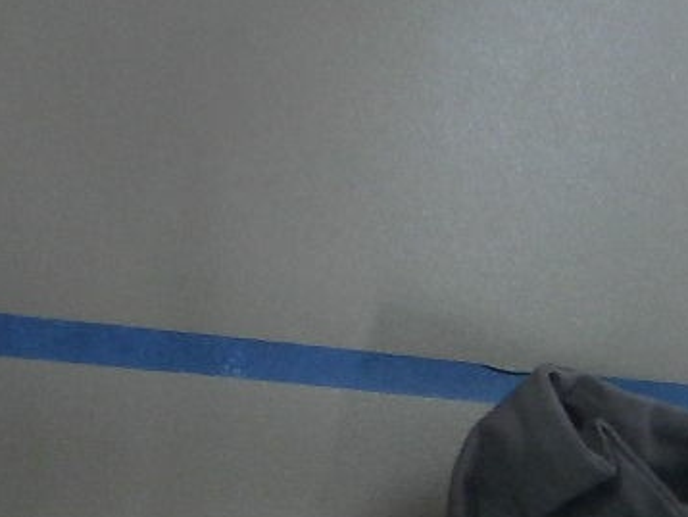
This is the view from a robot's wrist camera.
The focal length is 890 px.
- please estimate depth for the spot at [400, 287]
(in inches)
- about 9.1 inches
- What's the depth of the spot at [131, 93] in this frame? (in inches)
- about 9.2 inches
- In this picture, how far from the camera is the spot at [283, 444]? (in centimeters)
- about 21.4 centimeters
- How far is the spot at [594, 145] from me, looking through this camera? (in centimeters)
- about 25.6 centimeters
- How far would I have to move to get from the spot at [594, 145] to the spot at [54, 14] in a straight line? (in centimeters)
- about 15.2 centimeters
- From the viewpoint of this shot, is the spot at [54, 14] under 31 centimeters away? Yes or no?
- yes
